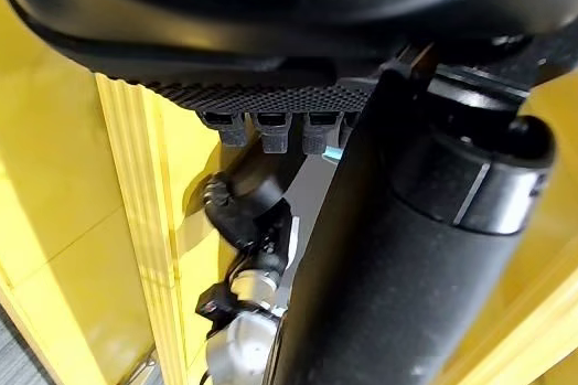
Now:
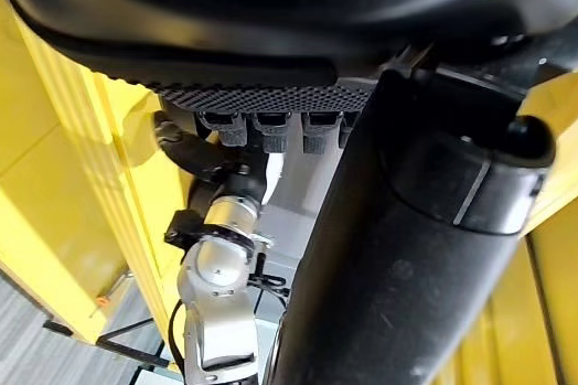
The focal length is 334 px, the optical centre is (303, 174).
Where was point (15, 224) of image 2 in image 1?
[55, 304]
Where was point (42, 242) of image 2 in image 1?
[75, 323]
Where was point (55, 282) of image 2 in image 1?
[79, 368]
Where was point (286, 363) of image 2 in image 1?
on the gripper
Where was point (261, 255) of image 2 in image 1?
hidden
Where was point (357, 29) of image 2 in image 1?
on the gripper
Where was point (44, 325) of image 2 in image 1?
out of view
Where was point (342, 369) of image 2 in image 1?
on the gripper
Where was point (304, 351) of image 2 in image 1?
on the gripper
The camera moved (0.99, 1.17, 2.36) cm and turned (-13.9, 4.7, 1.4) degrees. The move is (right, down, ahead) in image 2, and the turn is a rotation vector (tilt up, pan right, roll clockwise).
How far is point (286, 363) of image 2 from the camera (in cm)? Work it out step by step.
Same point in image 1: it moves with the camera, so can't triangulate
Estimated depth ~ 8.4 cm
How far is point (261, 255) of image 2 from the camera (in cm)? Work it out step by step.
Same point in image 1: hidden, so can't triangulate
Estimated depth ~ 34.6 cm
